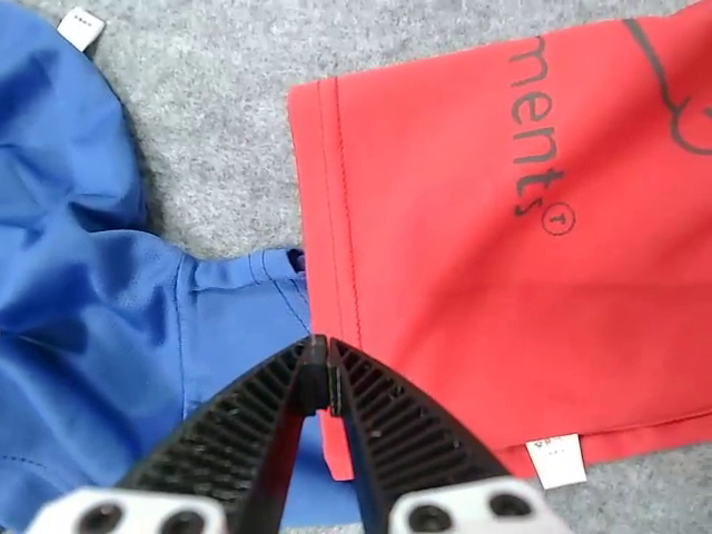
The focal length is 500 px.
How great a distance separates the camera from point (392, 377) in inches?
4.40

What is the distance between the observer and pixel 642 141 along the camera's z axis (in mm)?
164

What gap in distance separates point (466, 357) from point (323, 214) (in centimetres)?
7.0

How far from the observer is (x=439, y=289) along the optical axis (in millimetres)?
171

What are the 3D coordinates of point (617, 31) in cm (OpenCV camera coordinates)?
(8.6, -7.2, 15.9)

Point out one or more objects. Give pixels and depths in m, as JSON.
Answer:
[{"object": "crumpled blue shirt", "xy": [89, 279], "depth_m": 0.181}, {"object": "red shirt", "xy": [501, 279], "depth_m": 0.173}]

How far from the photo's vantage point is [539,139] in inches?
6.45

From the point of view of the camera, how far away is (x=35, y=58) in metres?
0.200

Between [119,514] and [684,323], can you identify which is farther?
[684,323]

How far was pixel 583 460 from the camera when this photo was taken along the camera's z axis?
0.171m

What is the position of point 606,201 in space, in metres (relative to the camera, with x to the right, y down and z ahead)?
(0.086, -0.020, 0.167)

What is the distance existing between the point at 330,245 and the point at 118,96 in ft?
0.362

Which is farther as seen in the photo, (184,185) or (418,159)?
(184,185)

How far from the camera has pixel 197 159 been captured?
20.2 cm

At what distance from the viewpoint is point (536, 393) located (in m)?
0.168

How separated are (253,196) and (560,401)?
0.132 metres

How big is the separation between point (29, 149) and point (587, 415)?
232mm

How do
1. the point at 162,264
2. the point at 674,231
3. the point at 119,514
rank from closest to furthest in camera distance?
the point at 119,514
the point at 674,231
the point at 162,264
